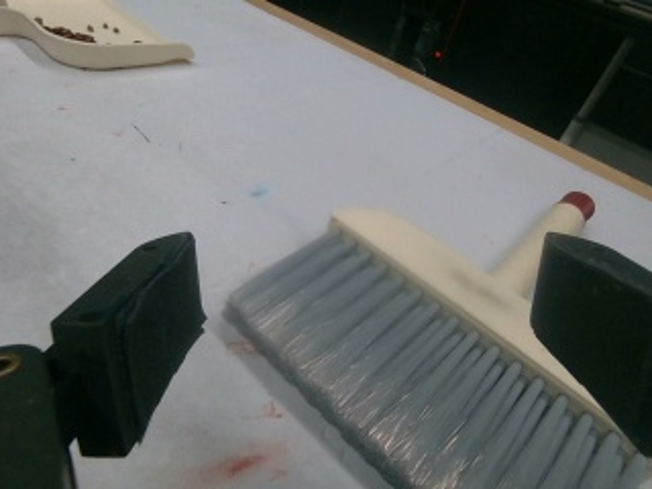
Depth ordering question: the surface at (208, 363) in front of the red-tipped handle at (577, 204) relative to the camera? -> Yes.
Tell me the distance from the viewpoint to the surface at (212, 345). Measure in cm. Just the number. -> 17.1
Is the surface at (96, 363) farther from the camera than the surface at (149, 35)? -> No.
